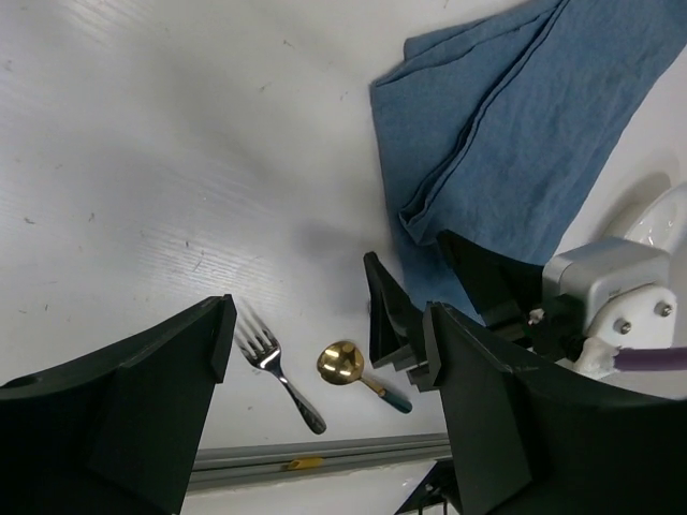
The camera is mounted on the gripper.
What's the distance from my viewpoint to the spot at pixel column 583, row 164 in cm? Answer in a sentence. -> From the lens, the spot at pixel column 583, row 164 is about 38.1 cm away.
What's the distance from my viewpoint to the spot at pixel column 247, row 388 in cm? Answer in a sentence. -> From the lens, the spot at pixel column 247, row 388 is about 34.0 cm away.
What's the distance from my viewpoint to the spot at pixel column 50, row 454 in cm? Answer in a sentence. -> From the lens, the spot at pixel column 50, row 454 is about 6.3 cm away.
